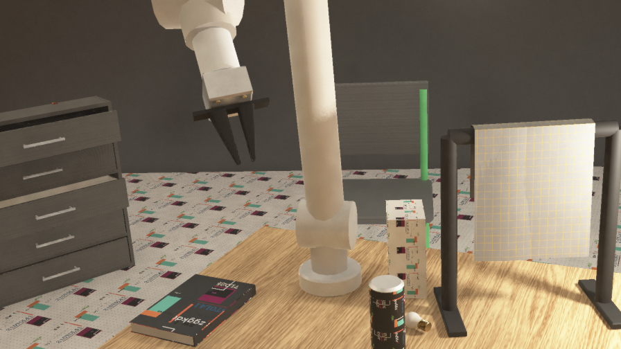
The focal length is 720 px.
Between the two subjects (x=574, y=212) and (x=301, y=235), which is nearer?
(x=574, y=212)

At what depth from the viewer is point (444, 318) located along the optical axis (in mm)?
1214

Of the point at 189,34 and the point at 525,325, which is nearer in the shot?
the point at 189,34

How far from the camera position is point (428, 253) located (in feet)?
4.896

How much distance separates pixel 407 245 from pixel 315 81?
334mm

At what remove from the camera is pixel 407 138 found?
2805 millimetres

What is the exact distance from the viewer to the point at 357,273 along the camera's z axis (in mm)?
1350

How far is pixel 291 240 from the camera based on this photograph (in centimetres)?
159.8

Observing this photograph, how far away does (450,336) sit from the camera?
1.176 m

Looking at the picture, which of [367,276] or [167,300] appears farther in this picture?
[367,276]

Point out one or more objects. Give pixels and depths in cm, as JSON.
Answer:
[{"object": "box", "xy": [407, 245], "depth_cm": 127.8}, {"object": "book", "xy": [193, 309], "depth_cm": 128.0}, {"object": "bulb", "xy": [416, 322], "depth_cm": 119.4}]

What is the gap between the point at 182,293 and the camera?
4.408ft

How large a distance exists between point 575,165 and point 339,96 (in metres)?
1.696

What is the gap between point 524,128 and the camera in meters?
1.133

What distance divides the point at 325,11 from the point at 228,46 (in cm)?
28.1

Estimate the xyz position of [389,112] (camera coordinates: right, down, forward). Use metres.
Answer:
(0.303, -0.239, 2.784)

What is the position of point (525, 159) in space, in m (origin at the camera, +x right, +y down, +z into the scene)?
(0.341, -0.024, 1.146)

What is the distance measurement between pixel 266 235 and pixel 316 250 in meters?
0.316
